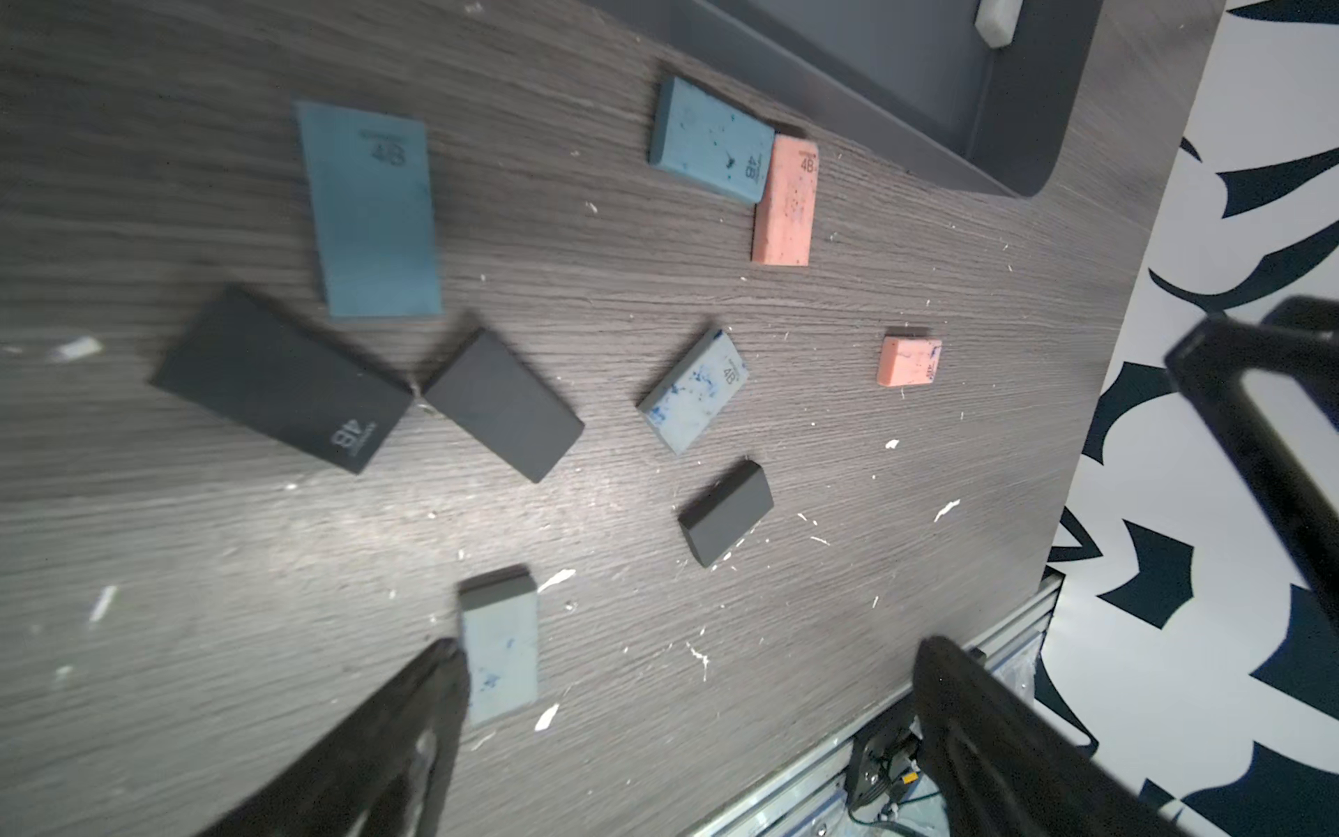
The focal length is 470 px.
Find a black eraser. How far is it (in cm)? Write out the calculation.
Pixel: (248, 364)
Opposite edges: (258, 431), (312, 333)
Apparent size = √((312 - 258)² + (431 - 333)²) = 112 px
Real size ≈ 2.5 cm
Distance = focal length × real size / apparent size = 470 × 2.5 / 112 = 10.5 cm
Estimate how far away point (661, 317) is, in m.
0.176
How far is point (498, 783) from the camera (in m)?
0.187
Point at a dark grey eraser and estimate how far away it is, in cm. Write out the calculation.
Pixel: (727, 513)
Opposite edges: (690, 545), (766, 480)
Apparent size = √((766 - 690)² + (545 - 480)²) = 100 px
Real size ≈ 4.6 cm
Distance = focal length × real size / apparent size = 470 × 4.6 / 100 = 21.6 cm
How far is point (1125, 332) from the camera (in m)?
0.541
